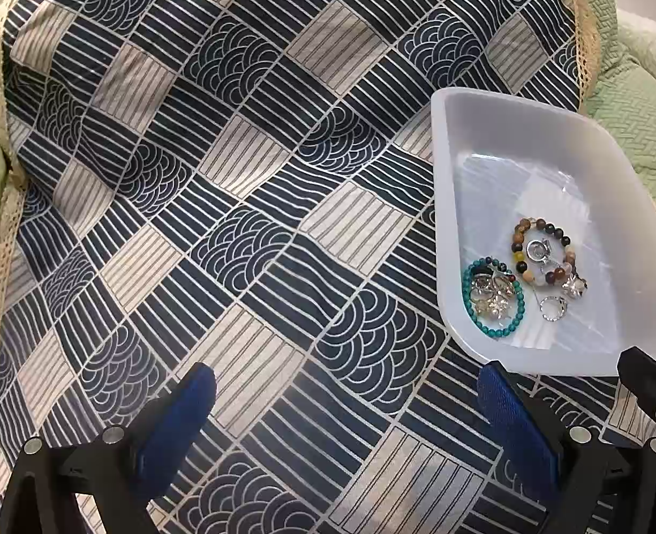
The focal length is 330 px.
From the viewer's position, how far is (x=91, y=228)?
309 millimetres

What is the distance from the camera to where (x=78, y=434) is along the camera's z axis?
18.3 cm

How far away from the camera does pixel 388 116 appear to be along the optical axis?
311 mm

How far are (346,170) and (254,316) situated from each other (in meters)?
0.167

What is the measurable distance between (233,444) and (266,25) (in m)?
0.339

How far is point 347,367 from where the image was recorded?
0.210 meters

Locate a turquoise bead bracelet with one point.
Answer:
(496, 330)

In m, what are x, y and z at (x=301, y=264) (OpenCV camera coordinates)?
(-0.021, -0.002, 0.258)

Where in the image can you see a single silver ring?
[552, 309]

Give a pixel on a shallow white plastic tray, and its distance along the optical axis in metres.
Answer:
(494,132), 0.301 metres

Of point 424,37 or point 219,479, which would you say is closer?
point 219,479

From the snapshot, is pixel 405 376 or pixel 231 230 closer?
pixel 405 376

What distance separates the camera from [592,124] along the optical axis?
0.248 metres

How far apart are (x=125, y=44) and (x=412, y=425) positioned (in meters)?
0.404

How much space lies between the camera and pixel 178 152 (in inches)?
12.12

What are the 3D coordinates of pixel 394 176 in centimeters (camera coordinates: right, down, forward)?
(6.4, -8.8, 30.8)

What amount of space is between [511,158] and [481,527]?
0.350 m

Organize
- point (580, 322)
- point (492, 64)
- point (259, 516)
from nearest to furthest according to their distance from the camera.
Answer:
point (259, 516) < point (580, 322) < point (492, 64)

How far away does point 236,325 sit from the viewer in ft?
0.766

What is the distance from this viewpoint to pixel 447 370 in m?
0.202
